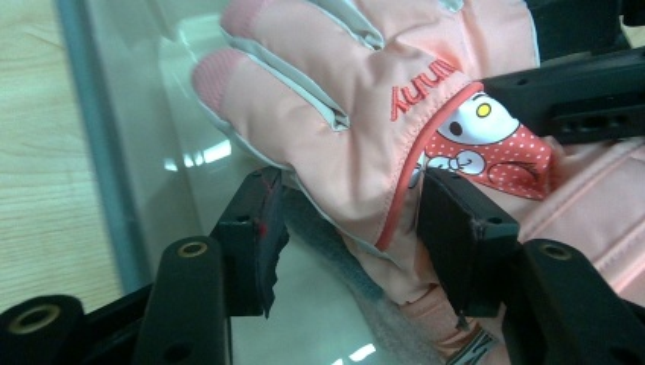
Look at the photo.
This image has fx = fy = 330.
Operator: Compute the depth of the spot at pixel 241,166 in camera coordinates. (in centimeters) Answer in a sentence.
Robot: It's about 17.4 centimetres away.
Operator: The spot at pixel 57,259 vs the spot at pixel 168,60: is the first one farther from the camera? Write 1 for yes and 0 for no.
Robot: 0
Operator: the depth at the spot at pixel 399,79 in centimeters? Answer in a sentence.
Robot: Its depth is about 9.2 centimetres.
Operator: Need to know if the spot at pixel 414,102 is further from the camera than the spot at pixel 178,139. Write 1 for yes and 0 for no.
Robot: 0
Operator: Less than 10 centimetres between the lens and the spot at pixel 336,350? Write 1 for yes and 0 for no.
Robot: 0
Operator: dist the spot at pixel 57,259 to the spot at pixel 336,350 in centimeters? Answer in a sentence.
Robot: I get 13.7 centimetres.
